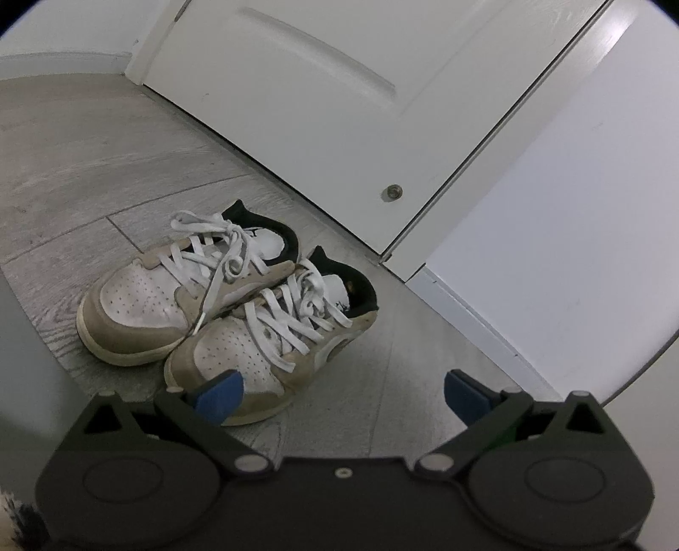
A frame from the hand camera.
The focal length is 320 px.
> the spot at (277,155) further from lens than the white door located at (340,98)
Yes
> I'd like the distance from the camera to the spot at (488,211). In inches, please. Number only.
23.4
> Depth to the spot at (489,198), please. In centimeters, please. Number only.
58.2
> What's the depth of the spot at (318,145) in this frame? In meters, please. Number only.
0.610
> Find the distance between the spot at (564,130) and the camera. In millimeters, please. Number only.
470
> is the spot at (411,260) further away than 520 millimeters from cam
Yes
